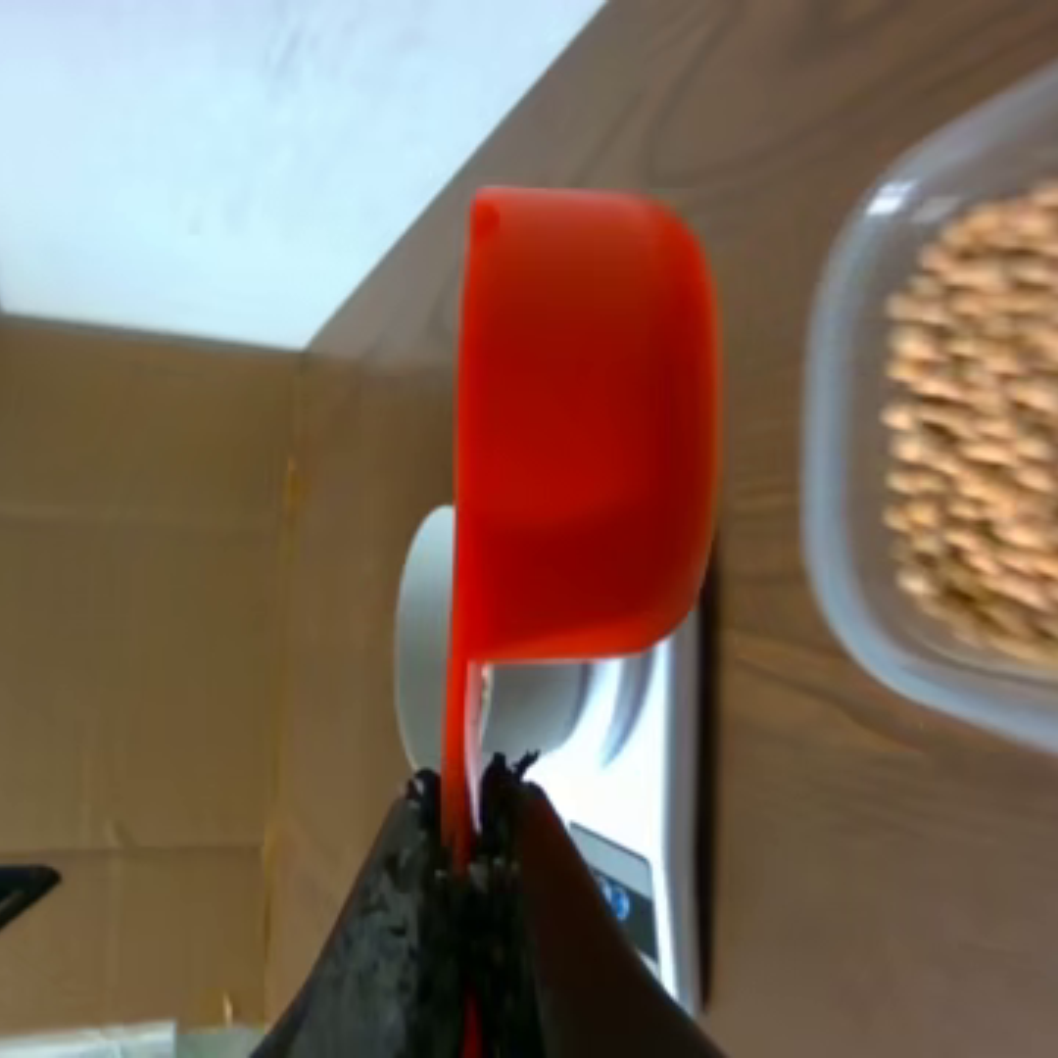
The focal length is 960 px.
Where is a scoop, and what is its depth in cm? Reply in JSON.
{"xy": [586, 327], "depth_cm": 9.8}
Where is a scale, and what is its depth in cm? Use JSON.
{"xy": [606, 715], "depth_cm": 36.7}
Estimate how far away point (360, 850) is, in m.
0.80
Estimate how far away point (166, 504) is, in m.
1.14
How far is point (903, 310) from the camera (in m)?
0.21
